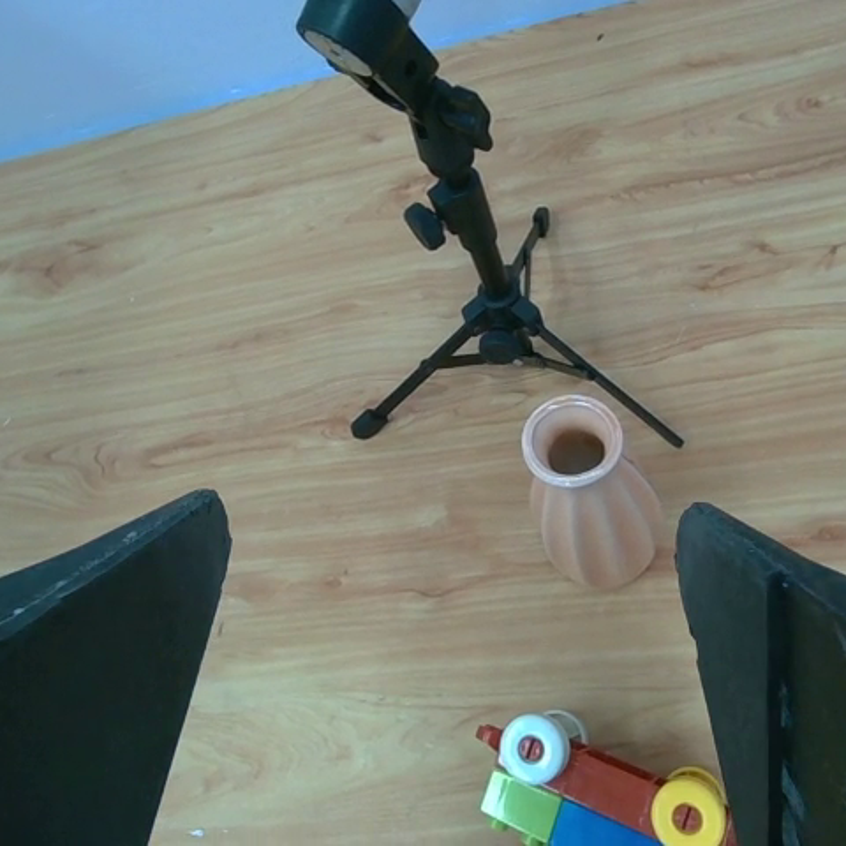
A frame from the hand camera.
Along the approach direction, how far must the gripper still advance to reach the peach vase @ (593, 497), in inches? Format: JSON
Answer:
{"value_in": 3.3}
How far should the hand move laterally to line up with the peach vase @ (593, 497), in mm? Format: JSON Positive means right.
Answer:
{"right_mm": 50}
